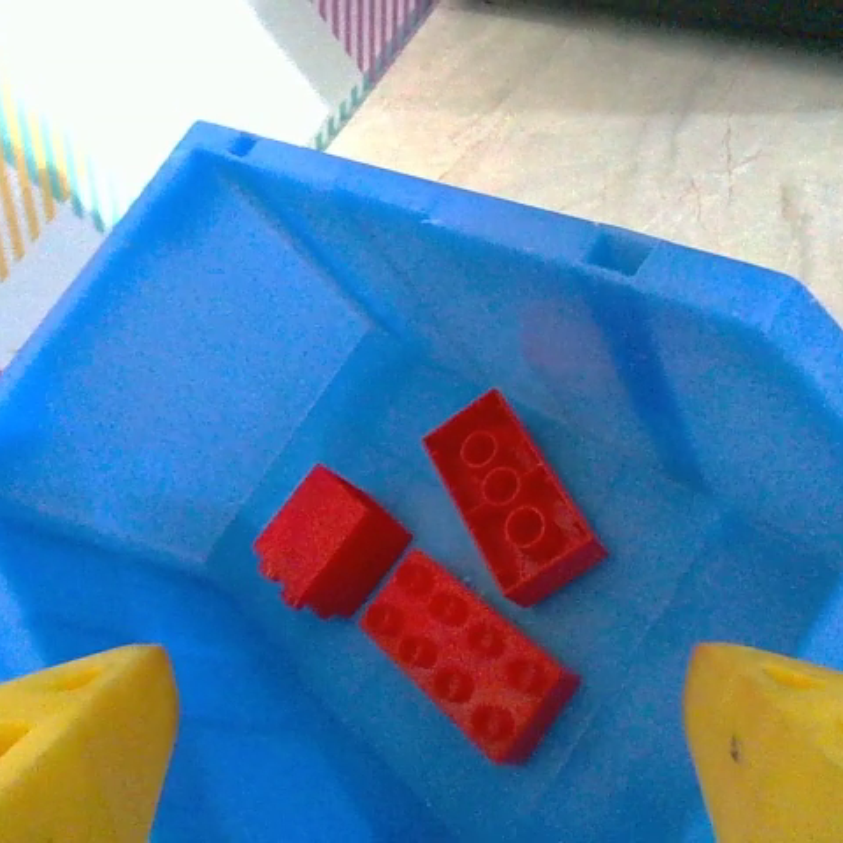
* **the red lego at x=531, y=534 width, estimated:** 3.2 centimetres
